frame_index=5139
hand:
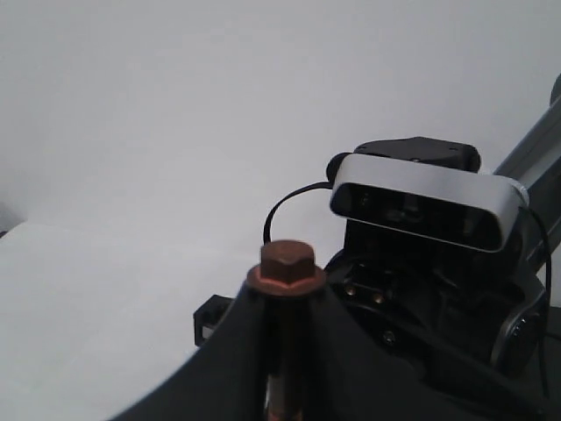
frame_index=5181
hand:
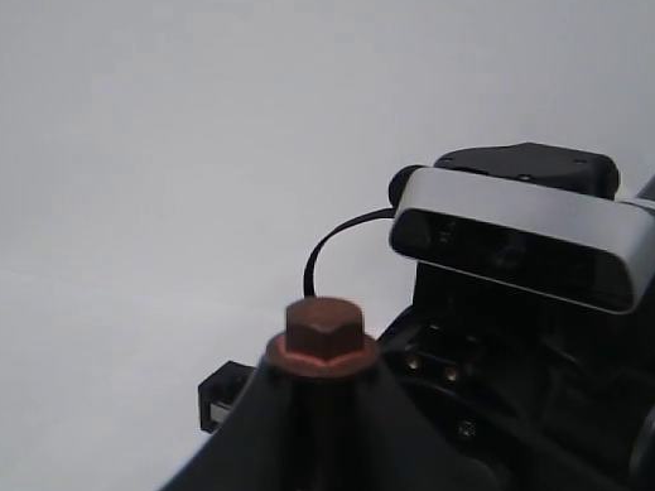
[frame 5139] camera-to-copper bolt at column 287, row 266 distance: 9 cm
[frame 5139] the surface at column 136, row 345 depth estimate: 49 cm
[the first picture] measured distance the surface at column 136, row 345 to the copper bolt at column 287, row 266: 46 cm
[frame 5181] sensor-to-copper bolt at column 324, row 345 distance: 9 cm
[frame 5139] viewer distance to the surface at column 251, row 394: 7 cm
